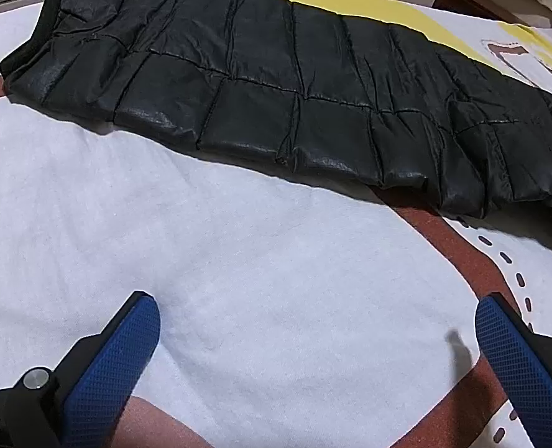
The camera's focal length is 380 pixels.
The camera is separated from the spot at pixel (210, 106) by 15.2 centimeters.
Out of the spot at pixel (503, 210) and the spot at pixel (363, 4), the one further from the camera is the spot at pixel (363, 4).
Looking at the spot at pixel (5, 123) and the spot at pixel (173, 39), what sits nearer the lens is the spot at pixel (5, 123).
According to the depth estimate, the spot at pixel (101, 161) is 13.1 centimeters from the camera.
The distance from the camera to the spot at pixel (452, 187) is 15.0 centimeters.
